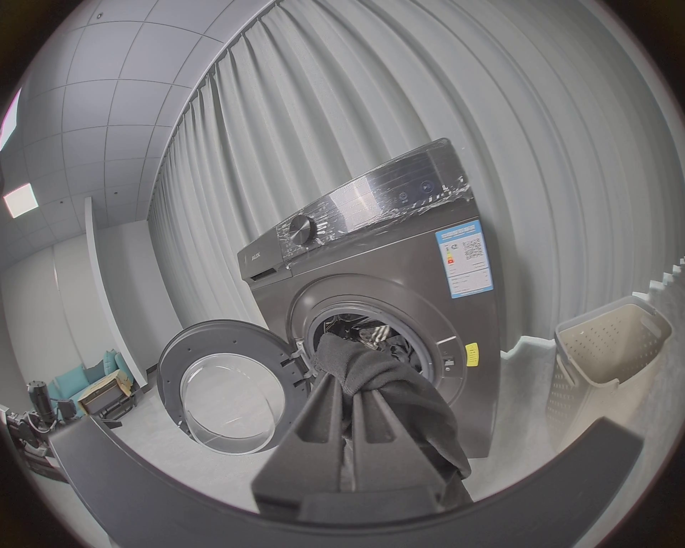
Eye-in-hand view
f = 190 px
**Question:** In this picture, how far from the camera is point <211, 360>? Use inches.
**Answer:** around 15.6 in

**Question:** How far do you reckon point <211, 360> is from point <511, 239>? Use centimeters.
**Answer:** around 117.0 cm

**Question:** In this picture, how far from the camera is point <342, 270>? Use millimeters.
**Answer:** around 355 mm

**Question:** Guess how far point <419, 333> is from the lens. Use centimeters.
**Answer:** around 33.1 cm

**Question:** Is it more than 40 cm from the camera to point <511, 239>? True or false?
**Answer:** true

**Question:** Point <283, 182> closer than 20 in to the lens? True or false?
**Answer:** false

